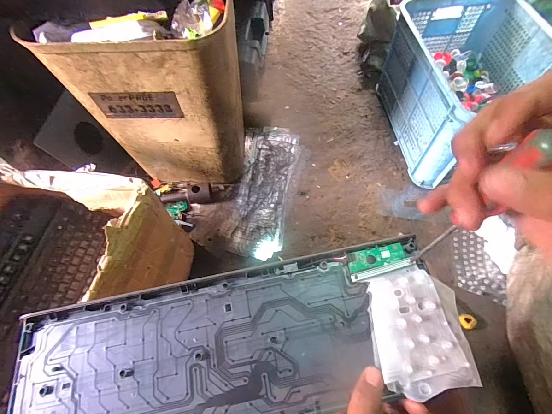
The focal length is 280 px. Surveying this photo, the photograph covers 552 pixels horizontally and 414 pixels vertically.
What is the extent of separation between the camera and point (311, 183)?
92.6 centimetres

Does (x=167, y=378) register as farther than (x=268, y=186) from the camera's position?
No

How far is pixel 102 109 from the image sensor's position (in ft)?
1.947

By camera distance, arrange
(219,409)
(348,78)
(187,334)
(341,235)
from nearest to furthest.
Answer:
(219,409)
(187,334)
(341,235)
(348,78)

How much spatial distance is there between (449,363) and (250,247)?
0.607 metres

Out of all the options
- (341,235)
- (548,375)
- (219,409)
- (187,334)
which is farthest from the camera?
(341,235)

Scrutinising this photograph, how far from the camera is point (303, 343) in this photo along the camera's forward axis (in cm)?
29.0

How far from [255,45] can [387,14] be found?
18.18 inches

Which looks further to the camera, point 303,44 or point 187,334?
point 303,44

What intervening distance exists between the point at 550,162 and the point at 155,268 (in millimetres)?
560

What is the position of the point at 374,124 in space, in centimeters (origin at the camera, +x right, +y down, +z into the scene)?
(34.8, -28.9, 100.0)

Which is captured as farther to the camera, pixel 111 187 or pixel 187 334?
pixel 111 187

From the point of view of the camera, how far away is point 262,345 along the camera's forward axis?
0.290m

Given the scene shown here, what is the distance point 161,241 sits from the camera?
0.550m

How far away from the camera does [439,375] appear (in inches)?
10.33

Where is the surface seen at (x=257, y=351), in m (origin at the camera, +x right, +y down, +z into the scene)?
(-0.019, 0.146, 0.288)

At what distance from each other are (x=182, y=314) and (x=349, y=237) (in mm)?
619

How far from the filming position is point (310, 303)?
0.305 m

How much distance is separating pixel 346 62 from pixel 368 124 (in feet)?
1.100

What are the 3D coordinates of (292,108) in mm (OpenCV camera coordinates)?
(62, -367, 1055)

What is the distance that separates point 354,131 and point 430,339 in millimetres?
834

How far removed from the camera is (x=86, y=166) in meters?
0.546

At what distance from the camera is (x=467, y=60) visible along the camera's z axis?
38.30 inches
